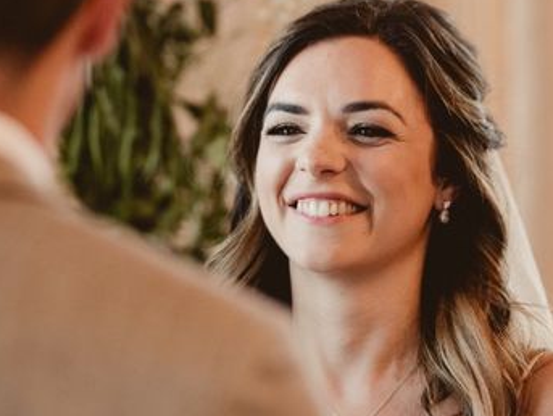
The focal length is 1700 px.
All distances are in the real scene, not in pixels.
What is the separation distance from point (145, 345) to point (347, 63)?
1.67 m

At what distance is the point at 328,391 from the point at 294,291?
16 centimetres

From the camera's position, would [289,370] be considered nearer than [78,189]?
Yes

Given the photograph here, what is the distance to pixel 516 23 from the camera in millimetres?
3752

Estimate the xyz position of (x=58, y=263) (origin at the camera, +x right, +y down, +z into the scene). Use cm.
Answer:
(-12, 3, 92)

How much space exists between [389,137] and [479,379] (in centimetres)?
37

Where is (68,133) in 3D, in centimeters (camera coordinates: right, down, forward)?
(-40, -15, 330)

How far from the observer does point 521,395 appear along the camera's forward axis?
2.42 metres

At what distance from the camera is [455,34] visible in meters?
2.62

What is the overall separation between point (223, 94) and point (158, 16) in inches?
14.8

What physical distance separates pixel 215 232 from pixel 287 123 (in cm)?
93

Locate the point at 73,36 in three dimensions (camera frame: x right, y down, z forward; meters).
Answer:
(-0.12, -0.10, 1.00)

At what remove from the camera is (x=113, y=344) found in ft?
2.97

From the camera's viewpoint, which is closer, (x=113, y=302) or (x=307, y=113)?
(x=113, y=302)

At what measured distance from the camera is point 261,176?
8.28ft

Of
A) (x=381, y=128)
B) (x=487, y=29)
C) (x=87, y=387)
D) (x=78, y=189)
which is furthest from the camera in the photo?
(x=487, y=29)

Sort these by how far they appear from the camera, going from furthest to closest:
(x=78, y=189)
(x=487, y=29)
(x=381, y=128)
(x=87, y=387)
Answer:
(x=487, y=29), (x=78, y=189), (x=381, y=128), (x=87, y=387)

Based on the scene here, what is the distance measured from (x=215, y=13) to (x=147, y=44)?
150 millimetres

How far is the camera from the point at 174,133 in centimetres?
336

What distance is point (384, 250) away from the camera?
2.48m

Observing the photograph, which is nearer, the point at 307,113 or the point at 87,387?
the point at 87,387

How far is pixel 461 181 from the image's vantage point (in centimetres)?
258

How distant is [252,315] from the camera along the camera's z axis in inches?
36.6
